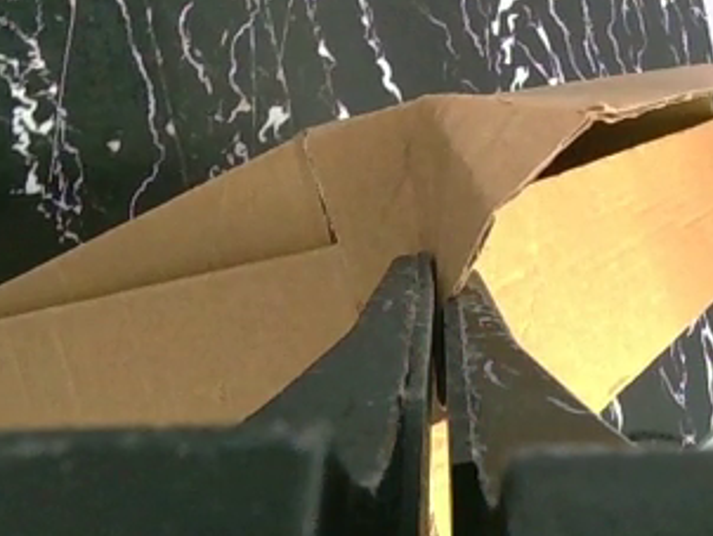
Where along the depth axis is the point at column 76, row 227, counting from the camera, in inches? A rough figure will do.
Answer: 14
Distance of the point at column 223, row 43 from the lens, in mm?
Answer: 413
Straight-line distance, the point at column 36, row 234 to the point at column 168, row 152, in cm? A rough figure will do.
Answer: 7
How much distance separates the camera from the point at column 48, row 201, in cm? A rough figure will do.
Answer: 36
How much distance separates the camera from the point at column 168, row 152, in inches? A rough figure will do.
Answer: 15
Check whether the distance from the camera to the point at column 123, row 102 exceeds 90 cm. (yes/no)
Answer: no
